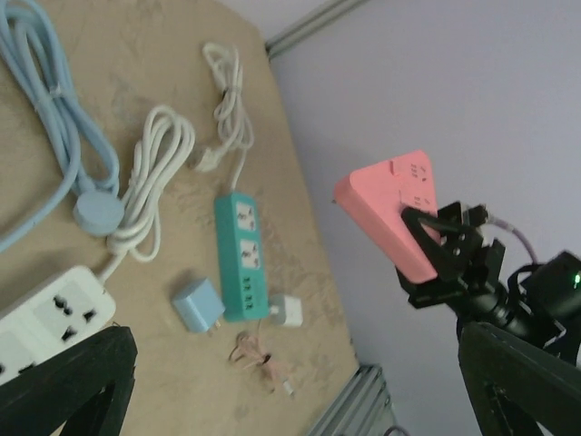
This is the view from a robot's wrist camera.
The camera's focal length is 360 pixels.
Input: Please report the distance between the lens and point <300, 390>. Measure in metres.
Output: It's about 0.501 m away.
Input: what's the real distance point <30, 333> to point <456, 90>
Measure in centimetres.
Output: Best guess: 69.0 cm.
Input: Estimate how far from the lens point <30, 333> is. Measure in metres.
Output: It's about 0.227 m away.
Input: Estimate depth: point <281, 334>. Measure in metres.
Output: The camera is 0.503 m from point <281, 334>.
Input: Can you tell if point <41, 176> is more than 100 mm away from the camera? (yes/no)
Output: yes
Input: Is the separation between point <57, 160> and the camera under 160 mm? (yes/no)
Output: no
